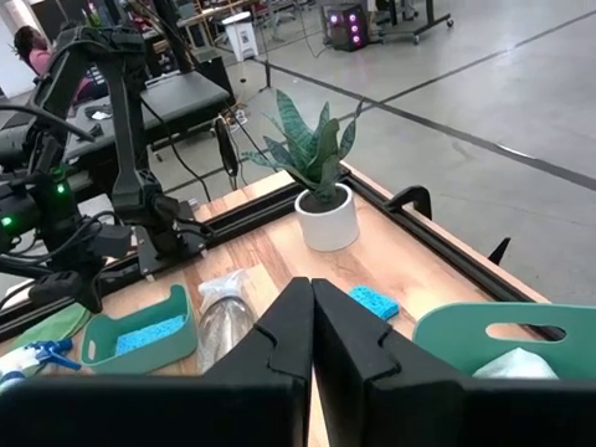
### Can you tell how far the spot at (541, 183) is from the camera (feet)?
7.0 ft

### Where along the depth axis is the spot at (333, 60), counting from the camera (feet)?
16.4 ft

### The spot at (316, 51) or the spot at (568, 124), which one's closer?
The spot at (568, 124)

